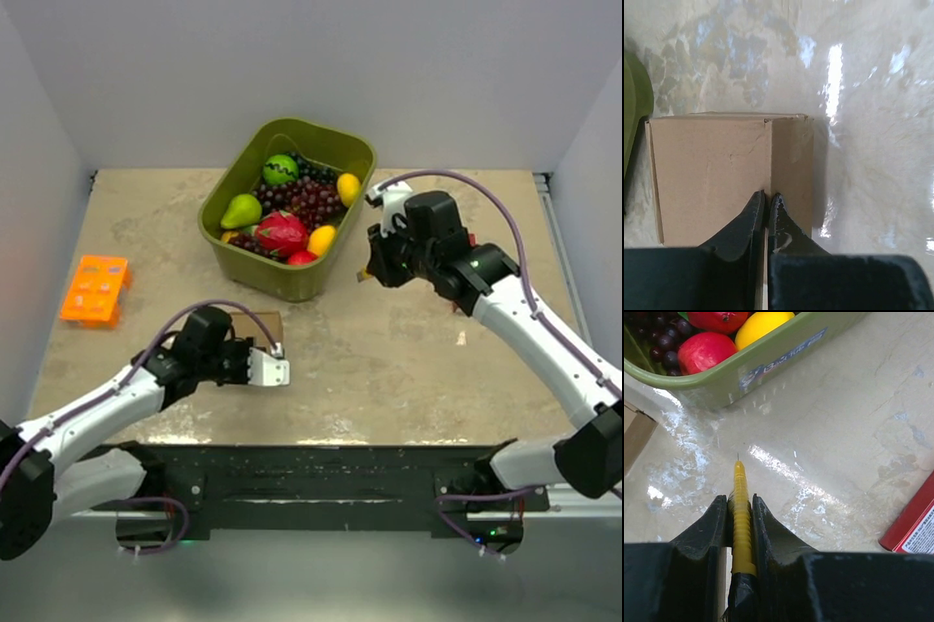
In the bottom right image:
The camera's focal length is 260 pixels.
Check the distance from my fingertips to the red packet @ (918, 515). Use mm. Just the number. 290
